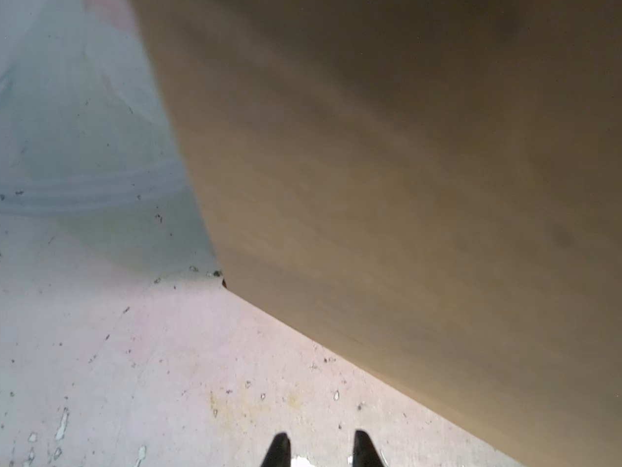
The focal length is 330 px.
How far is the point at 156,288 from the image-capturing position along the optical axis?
19.4cm

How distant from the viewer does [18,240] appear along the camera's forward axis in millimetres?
193

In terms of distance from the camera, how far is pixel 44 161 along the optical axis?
0.199 meters

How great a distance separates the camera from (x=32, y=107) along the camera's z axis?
0.202 metres

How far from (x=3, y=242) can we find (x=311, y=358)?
187mm

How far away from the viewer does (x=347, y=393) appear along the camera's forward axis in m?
0.193

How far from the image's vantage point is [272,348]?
7.64 inches

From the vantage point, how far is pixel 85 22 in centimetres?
21.0

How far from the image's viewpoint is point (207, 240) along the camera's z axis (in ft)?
0.654

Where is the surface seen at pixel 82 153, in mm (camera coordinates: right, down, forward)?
(-134, -43, 201)

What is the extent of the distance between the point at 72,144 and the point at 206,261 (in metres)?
0.102

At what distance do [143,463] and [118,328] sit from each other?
7.3cm

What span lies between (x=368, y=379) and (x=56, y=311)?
185mm

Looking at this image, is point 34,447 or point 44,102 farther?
point 44,102

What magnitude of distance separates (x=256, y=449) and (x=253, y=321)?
6.9cm

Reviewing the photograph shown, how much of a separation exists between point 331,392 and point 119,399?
0.122m

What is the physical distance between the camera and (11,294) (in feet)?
0.622

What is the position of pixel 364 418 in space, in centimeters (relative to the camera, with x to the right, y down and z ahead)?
(3.2, 10.4, 19.2)

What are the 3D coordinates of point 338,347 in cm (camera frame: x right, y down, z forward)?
(1.6, 6.0, 18.0)
